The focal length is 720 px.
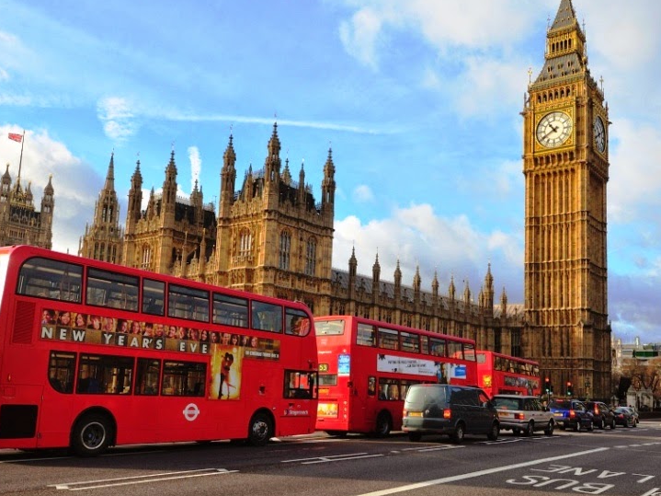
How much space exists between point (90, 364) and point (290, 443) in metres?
8.47

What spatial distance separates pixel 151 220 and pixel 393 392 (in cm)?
4537

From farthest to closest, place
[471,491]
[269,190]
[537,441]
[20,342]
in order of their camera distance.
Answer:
[269,190]
[537,441]
[20,342]
[471,491]

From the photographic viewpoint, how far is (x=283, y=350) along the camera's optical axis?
73.1 ft

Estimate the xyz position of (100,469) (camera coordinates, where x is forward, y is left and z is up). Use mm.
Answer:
(13930, 4395, -4235)

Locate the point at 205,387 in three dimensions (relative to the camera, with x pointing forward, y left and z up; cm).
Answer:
(1942, 334, -373)

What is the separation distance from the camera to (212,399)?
772 inches

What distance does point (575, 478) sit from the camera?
1558cm

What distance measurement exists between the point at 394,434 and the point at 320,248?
32223 mm

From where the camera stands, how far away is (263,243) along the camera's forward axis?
188 feet

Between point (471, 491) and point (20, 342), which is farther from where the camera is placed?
point (20, 342)

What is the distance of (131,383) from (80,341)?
182cm

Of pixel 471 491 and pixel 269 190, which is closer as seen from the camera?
pixel 471 491

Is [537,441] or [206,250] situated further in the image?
[206,250]

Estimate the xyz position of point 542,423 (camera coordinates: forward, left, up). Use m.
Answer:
(31.62, -9.23, -7.63)

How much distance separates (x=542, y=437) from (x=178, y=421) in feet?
57.2

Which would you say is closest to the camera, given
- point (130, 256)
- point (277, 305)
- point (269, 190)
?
point (277, 305)

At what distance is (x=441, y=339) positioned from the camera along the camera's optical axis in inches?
1271

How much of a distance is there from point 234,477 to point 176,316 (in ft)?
20.5

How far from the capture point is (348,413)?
85.9ft

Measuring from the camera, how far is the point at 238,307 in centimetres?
2072

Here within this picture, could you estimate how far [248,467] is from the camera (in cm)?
1510

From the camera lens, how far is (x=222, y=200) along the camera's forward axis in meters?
60.9
